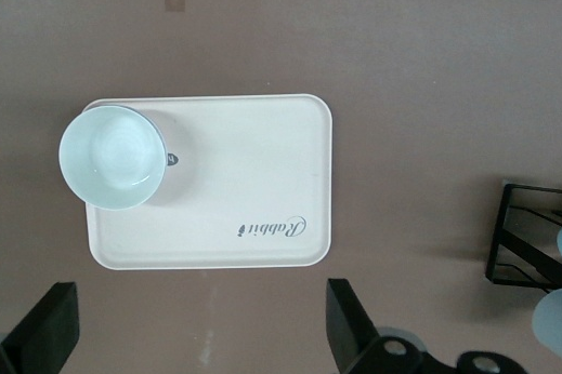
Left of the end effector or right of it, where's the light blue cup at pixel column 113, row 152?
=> left
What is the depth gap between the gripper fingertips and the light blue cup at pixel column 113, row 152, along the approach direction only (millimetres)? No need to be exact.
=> 343
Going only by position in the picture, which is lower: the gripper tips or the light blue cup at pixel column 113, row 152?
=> the gripper tips
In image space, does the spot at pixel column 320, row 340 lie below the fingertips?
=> yes
